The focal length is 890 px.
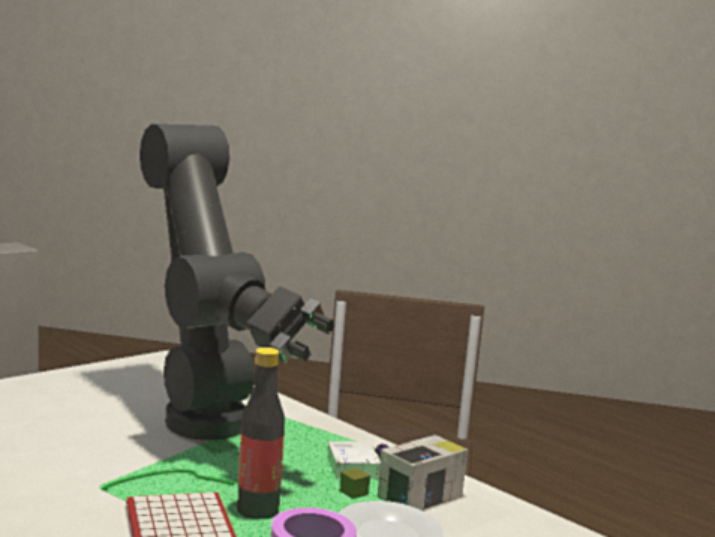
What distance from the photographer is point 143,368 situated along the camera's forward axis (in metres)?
1.783

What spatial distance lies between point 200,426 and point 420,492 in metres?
0.391

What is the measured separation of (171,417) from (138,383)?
263 millimetres

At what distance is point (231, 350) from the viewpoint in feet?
4.862

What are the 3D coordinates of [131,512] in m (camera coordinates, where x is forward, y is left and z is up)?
(1.143, 0.299, -0.325)

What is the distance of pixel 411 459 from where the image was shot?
1257 millimetres

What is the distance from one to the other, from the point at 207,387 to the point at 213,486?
20.1 cm

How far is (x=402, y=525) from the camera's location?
3.969 ft

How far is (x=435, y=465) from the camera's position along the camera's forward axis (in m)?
1.271

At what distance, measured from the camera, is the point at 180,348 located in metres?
1.444

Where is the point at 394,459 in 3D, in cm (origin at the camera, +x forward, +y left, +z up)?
(126.5, -5.3, -27.2)

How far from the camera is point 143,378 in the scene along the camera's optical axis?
1718mm

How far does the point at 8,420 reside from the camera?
1.442 m
